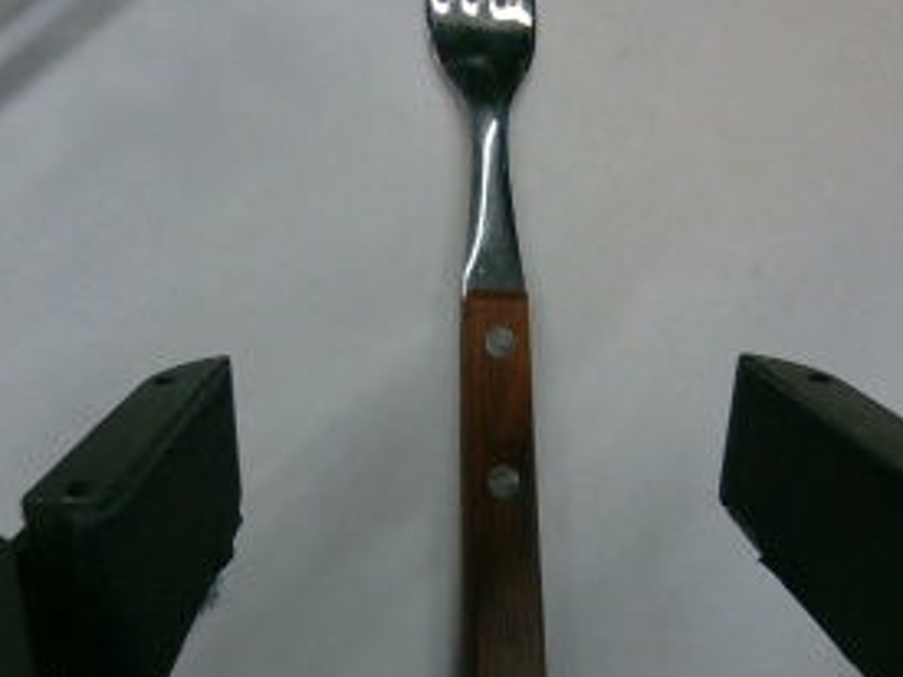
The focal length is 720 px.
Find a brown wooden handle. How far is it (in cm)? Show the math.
Pixel: (507, 665)
Endpoints: (465, 519), (538, 516)
Span in the image = sqrt((538 - 465)**2 + (519 - 516)**2) = 73 px
True span ~ 1.4 cm
Distance = focal length * true span / span in the image = 720 * 1.4 / 73 = 13.8 cm
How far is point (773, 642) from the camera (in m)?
0.147
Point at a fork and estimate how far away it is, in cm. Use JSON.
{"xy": [481, 18], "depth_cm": 15.6}
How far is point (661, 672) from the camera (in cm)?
14.5
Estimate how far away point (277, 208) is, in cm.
14.8
